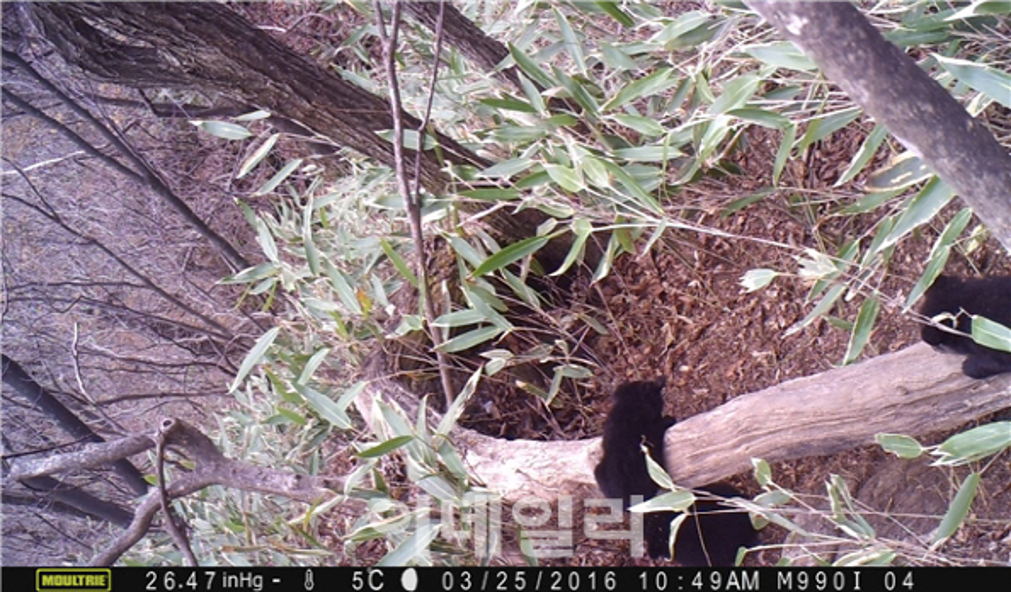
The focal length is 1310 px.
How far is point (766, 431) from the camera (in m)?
2.914
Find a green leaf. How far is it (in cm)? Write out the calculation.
Location: (511, 254)
Edges: (470, 274), (552, 235)
Span in pixels = sqrt((552 - 470)^2 + (274 - 235)^2) = 91 px
Physical span: about 21.4 cm
Depth = focal length * physical span / span in pixels = 1310 * 21.4 / 91 = 308.1 cm
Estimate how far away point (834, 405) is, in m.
2.853
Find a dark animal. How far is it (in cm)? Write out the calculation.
Location: (637, 480)
Edges: (613, 395), (720, 565)
Span in pixels = sqrt((720 - 613)^2 + (565 - 395)^2) = 201 px
Physical span: about 47.5 cm
Depth = focal length * physical span / span in pixels = 1310 * 47.5 / 201 = 309.6 cm
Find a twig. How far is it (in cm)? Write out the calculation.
Location: (165, 497)
Edges: (162, 422), (191, 565)
Span in pixels = sqrt((191 - 162)^2 + (565 - 422)^2) = 146 px
Physical span: about 31.5 cm
Depth = focal length * physical span / span in pixels = 1310 * 31.5 / 146 = 282.6 cm
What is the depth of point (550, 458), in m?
3.192
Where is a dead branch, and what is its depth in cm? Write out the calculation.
Location: (184, 483)
Edges: (11, 473), (341, 480)
Span in pixels = sqrt((341 - 11)^2 + (480 - 473)^2) = 330 px
Physical span: about 77.2 cm
Depth = focal length * physical span / span in pixels = 1310 * 77.2 / 330 = 306.5 cm
